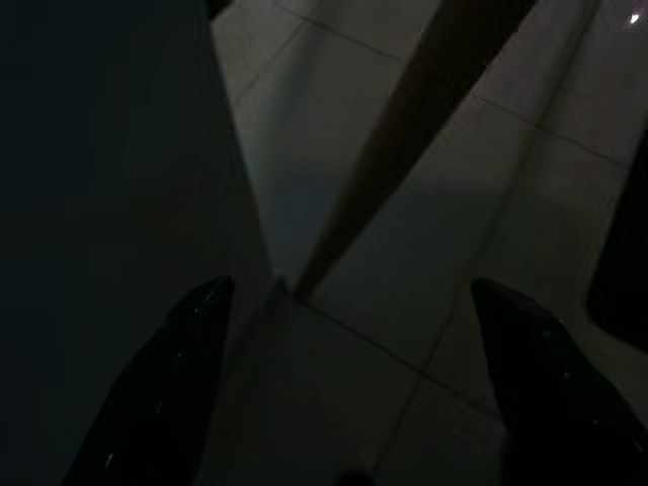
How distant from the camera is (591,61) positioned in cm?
91.8

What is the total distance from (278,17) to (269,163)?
1.298 feet

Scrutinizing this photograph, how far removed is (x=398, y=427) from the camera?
26.69 inches

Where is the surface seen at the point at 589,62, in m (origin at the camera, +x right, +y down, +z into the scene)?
(0.586, -0.403, 0.918)

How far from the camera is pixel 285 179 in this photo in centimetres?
81.4

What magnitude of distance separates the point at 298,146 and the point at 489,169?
1.302 feet

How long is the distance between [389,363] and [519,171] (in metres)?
0.479

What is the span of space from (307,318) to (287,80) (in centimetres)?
51.6

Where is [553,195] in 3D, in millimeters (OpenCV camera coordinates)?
(457, -93, 833)

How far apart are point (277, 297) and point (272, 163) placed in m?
0.271

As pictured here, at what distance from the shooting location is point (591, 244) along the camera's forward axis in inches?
31.56

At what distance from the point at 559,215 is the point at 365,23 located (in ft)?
1.966

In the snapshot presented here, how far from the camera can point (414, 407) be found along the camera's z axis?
68.8 cm

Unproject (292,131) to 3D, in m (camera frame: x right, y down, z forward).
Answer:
(-0.074, -0.230, 0.855)

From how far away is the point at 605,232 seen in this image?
0.809 meters

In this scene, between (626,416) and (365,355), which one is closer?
(626,416)

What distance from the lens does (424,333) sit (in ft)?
2.395

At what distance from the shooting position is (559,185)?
0.839 metres

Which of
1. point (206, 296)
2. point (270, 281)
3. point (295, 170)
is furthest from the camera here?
point (295, 170)

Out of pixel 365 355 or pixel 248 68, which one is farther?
pixel 248 68

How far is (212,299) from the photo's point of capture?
0.325 feet

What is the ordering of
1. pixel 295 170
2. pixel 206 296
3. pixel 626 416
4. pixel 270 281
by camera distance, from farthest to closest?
1. pixel 295 170
2. pixel 270 281
3. pixel 206 296
4. pixel 626 416
